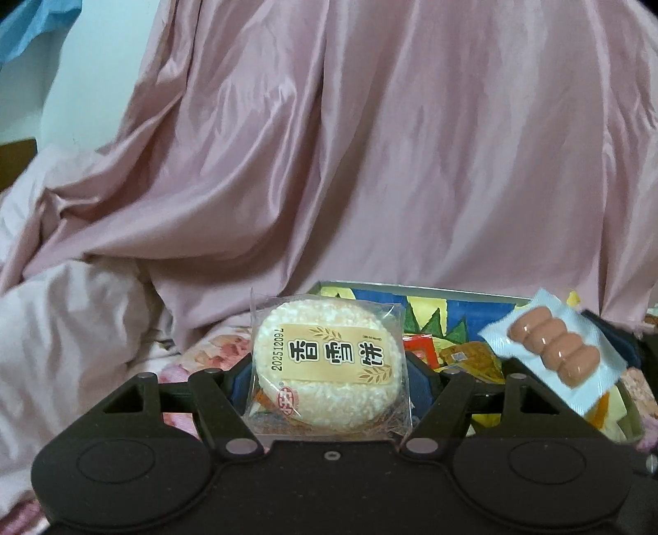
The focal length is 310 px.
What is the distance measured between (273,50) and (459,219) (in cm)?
39.1

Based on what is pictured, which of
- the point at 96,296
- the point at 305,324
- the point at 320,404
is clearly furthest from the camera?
the point at 96,296

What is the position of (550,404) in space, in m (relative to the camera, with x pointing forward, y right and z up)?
(0.068, 0.064, -0.035)

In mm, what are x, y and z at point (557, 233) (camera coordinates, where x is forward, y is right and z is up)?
(423, 388, 88)

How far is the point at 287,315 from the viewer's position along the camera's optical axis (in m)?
0.144

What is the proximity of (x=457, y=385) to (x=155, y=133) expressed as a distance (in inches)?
19.34

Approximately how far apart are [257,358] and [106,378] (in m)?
0.291

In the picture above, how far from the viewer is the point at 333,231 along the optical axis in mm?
498

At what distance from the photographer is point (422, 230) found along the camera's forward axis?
1.529ft

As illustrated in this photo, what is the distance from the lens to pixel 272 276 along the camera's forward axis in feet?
1.463

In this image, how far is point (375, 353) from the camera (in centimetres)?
13.5

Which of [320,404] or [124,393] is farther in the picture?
[320,404]

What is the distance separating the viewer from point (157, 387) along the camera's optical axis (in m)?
0.081

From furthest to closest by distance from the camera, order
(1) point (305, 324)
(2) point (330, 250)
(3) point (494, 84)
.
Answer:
(2) point (330, 250), (3) point (494, 84), (1) point (305, 324)

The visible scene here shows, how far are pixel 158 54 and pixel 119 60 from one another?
51.6cm

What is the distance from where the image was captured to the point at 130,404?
75mm

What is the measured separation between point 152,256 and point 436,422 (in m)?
0.343

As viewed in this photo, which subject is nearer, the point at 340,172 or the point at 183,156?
the point at 183,156

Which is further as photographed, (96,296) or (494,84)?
(494,84)

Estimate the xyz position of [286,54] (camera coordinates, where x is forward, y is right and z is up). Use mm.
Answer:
(365, -70, 345)

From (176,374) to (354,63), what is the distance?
435mm

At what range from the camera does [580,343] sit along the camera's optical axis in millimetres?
132

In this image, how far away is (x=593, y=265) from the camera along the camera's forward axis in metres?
0.450
